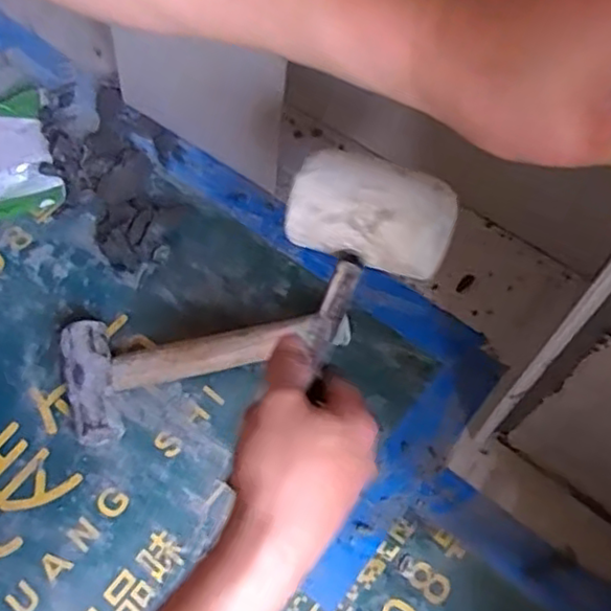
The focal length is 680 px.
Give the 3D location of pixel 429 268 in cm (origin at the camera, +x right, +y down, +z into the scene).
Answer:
(7.8, -2.3, 43.1)

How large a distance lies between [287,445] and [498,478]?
0.937 feet

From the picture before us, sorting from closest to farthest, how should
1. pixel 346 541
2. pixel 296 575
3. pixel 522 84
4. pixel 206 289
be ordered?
pixel 522 84 → pixel 296 575 → pixel 346 541 → pixel 206 289

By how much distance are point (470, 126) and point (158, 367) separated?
14.52 inches

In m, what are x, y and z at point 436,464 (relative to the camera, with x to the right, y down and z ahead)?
(0.107, 0.130, 0.559)

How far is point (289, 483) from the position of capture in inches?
12.84

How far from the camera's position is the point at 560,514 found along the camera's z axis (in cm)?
54.9

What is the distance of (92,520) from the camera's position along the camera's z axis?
1.752 ft

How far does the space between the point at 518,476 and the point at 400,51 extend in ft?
1.309

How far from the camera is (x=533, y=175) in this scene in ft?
2.034

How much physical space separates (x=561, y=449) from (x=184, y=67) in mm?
497

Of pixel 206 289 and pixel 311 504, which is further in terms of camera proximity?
pixel 206 289

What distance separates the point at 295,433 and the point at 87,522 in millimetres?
280

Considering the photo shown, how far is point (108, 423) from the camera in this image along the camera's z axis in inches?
21.19

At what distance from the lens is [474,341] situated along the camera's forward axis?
614 millimetres

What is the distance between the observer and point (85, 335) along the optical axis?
569mm

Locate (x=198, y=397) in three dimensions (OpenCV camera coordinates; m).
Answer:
(-0.094, 0.080, 0.586)

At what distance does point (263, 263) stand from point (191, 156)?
0.149 metres

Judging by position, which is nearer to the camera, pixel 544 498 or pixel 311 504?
pixel 311 504

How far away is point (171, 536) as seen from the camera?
529mm

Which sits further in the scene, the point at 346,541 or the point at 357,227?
the point at 346,541

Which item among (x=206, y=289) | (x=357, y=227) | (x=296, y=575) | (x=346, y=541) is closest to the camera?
(x=296, y=575)

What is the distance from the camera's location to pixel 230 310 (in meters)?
0.621
